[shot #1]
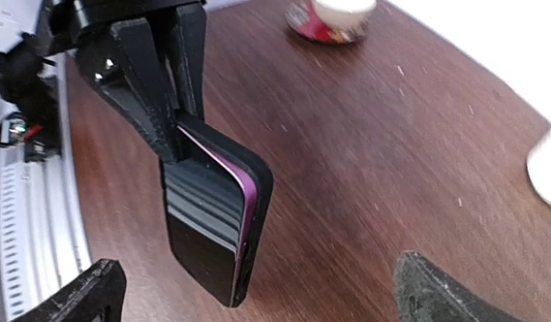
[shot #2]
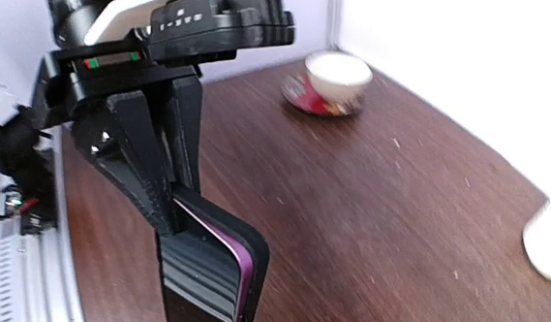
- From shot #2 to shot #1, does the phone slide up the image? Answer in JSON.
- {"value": "yes"}
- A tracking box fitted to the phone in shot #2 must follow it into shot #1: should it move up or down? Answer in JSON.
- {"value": "up"}
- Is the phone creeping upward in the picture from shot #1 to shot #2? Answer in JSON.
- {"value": "no"}
